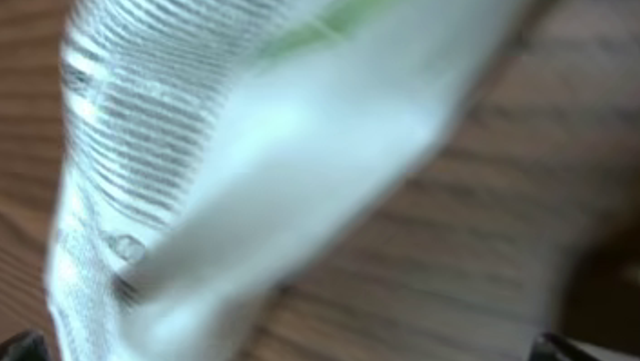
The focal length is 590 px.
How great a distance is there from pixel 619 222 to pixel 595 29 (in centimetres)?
3.0

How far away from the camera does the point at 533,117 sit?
0.10 meters

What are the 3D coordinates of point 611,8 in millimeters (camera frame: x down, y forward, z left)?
(-25, 87, -42)

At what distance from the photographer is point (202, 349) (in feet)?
0.48

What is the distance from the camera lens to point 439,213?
111 mm

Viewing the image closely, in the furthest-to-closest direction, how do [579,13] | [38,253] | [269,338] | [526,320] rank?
[38,253]
[269,338]
[526,320]
[579,13]

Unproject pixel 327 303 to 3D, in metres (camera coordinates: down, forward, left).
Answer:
(0.027, 0.133, -0.001)

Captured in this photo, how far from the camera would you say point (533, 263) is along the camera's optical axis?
0.10 meters

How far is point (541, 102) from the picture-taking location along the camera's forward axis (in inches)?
3.77

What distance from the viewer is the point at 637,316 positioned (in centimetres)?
9.9

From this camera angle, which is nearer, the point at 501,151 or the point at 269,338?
the point at 501,151

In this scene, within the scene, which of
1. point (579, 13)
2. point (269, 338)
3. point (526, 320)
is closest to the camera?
point (579, 13)

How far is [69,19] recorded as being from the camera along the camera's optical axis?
149 mm

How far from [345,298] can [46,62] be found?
4.15 inches

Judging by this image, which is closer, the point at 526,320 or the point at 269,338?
the point at 526,320

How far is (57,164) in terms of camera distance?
0.17m

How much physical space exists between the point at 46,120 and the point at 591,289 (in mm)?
147

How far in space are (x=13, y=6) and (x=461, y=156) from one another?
13.3 cm

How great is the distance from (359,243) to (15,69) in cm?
11.8

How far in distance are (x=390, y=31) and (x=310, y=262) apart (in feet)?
0.19

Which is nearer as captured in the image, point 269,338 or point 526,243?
point 526,243

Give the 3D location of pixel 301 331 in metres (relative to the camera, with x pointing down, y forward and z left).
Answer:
(0.035, 0.139, 0.004)

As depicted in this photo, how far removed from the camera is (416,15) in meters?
0.09
